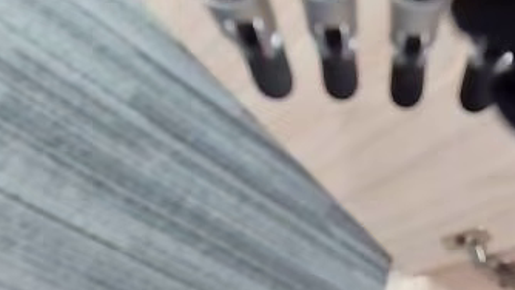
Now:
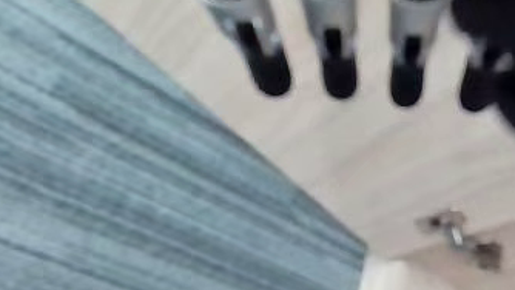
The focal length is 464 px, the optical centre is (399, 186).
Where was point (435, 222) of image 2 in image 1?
[460, 240]
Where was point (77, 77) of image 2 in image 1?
[152, 92]
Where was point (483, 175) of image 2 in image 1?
[508, 196]
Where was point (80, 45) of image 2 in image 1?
[155, 63]
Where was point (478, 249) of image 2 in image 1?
[499, 268]
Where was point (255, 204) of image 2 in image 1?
[293, 215]
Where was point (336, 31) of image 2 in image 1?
on the gripper
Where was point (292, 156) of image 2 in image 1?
[333, 172]
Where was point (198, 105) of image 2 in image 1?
[249, 122]
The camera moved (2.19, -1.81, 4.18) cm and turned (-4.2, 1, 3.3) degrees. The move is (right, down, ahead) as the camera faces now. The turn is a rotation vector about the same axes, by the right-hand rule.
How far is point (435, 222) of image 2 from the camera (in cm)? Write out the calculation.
Same point in image 1: (460, 240)
Lens distortion: small
With the camera's turn undone = (460, 240) rotated by (4.2, -1, -3.3) degrees = (453, 202)
Parallax in y = 202 − 222 = -20 px
Pixels from centre = 202 − 186 = 16 px
Depth = (focal length × move down − pixels from centre × move ahead) / parallax = (464 × (-1.81) − 16 × 4.18) / (-20) = (-839.84 − 66.88) / (-20) = -906.72 / (-20) = 45.3 cm
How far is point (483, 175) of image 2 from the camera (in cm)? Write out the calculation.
Same point in image 1: (508, 196)
Lens distortion: small
With the camera's turn undone = (508, 196) rotated by (4.2, -1, -3.3) degrees = (499, 156)
Parallax in y = 156 − 175 = -19 px
Pixels from centre = 156 − 186 = -30 px
Depth = (focal length × move down − pixels from centre × move ahead) / parallax = (464 × (-1.81) − (-30) × 4.18) / (-19) = (-839.84 − (-125.4)) / (-19) = -714.44 / (-19) = 37.6 cm
